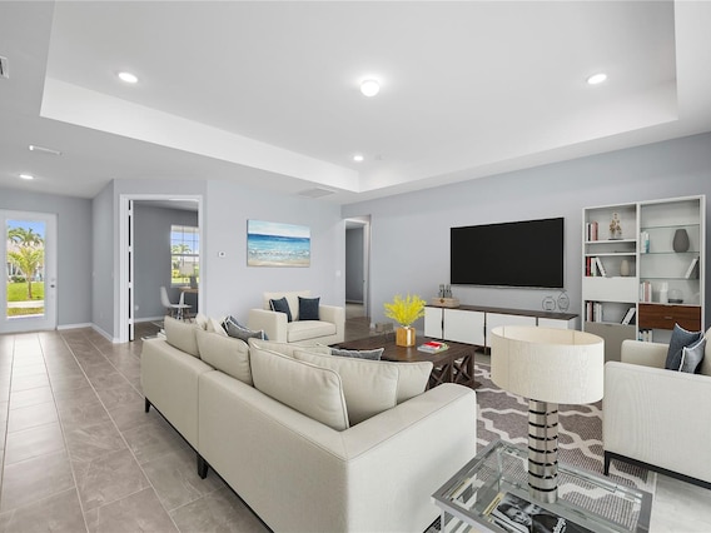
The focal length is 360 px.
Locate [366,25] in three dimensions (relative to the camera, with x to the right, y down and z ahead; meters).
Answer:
(0.08, -1.63, 2.46)

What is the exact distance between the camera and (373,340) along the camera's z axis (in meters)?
3.80

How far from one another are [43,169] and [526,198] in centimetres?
668

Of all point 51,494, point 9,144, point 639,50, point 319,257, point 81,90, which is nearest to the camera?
point 51,494

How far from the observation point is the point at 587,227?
4.13 m

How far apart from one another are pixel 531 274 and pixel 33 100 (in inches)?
216

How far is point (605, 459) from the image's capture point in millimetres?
2009

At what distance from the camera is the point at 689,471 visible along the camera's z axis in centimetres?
176

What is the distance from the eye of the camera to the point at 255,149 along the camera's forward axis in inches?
192

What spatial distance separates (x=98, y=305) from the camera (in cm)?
677

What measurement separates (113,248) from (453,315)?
17.4 ft

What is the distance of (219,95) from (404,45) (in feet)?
6.16

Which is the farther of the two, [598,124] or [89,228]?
[89,228]

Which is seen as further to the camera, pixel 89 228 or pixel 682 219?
pixel 89 228

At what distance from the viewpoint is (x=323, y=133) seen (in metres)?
4.45

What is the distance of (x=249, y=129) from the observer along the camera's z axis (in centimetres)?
442

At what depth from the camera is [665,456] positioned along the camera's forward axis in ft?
5.99

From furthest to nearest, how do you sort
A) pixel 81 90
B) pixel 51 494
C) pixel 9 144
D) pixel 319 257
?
pixel 319 257 > pixel 9 144 > pixel 81 90 > pixel 51 494

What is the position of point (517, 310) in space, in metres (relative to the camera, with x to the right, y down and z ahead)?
(2.18, 0.59, 4.77)

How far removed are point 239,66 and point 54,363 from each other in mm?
4168

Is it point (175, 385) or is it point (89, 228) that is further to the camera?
point (89, 228)

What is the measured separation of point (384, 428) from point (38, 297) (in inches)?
316

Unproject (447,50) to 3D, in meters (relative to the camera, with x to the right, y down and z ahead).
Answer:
(0.70, -1.64, 2.73)
